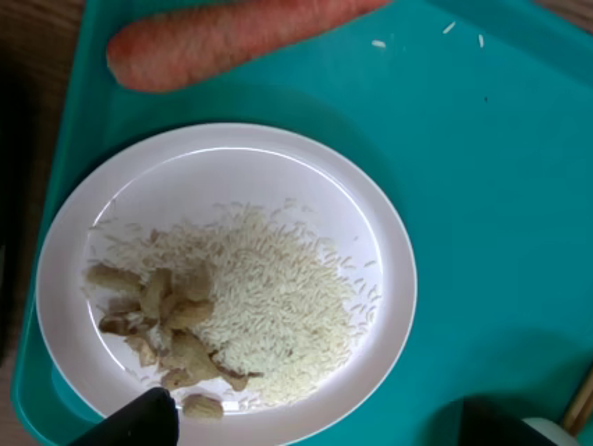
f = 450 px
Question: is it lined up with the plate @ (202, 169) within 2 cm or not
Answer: no

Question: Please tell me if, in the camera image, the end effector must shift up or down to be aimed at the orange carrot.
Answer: up

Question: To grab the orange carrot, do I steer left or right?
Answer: left

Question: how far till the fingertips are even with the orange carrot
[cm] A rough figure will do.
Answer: around 12 cm

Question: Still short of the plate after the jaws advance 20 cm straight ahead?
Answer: no

